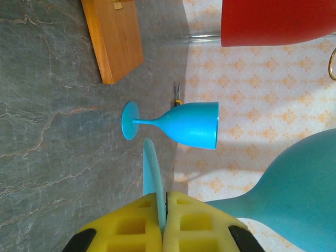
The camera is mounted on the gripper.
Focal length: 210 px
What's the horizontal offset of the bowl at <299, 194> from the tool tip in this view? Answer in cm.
7.0 centimetres to the right
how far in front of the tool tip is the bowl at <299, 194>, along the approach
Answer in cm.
1.4 centimetres
